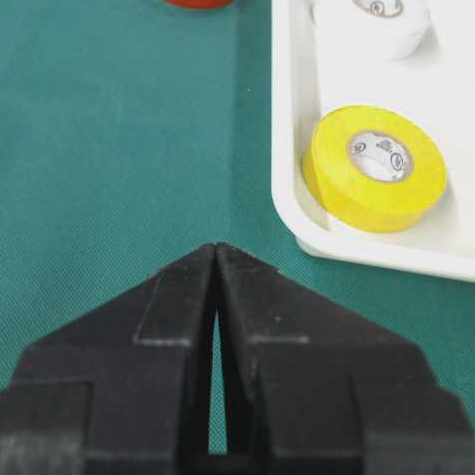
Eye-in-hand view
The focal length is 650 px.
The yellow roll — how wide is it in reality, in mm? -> 70
